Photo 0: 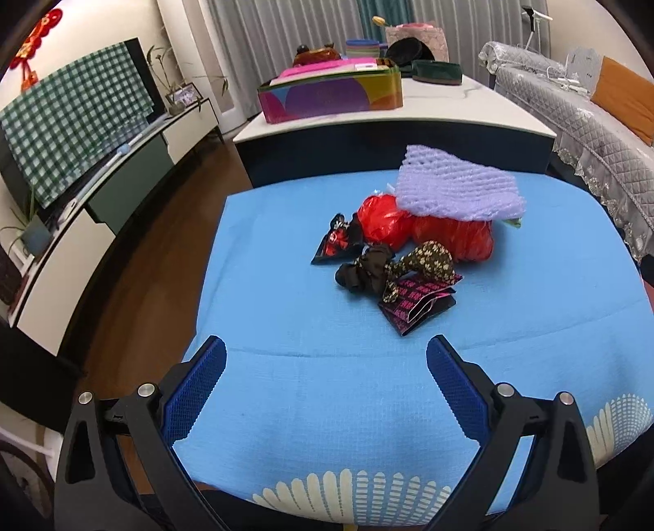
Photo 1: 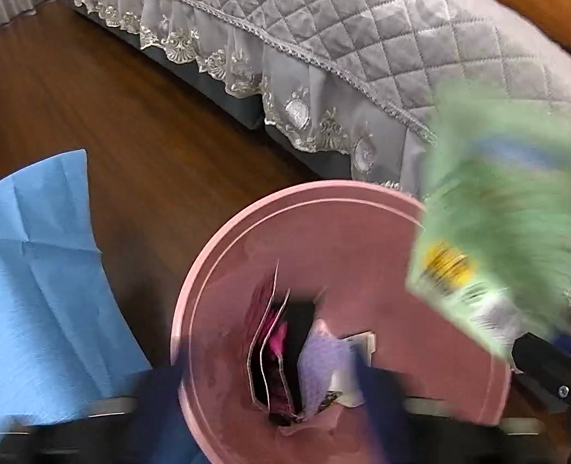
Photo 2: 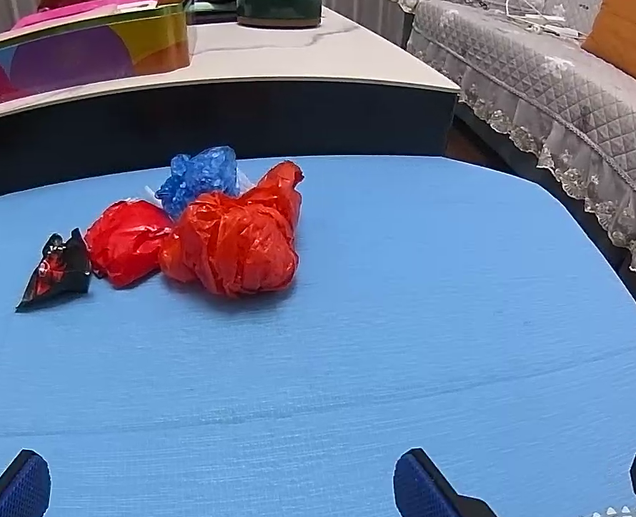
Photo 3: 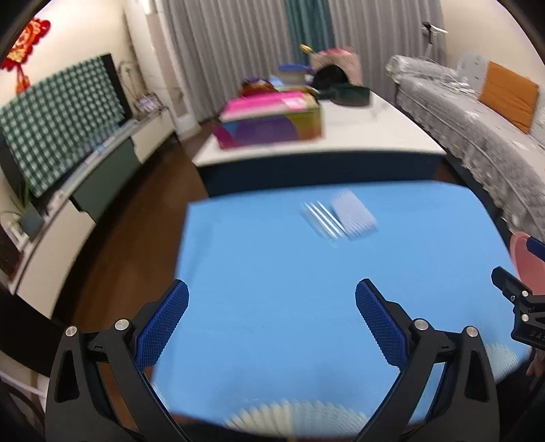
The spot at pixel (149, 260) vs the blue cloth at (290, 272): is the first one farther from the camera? yes
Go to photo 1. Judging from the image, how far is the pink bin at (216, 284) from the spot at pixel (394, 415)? Roughly 7.1 inches.
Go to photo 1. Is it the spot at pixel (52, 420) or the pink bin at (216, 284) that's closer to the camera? The spot at pixel (52, 420) is nearer the lens.
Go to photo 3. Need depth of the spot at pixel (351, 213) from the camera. Estimated at 14.7 inches.
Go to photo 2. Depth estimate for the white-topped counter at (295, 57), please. It's about 19.0 inches away.
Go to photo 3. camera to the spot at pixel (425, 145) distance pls Roughly 14.6 inches.
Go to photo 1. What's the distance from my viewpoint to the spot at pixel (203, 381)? Depth: 7.8 inches.
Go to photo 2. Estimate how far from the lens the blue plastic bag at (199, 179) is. Looks like 13.0 inches.
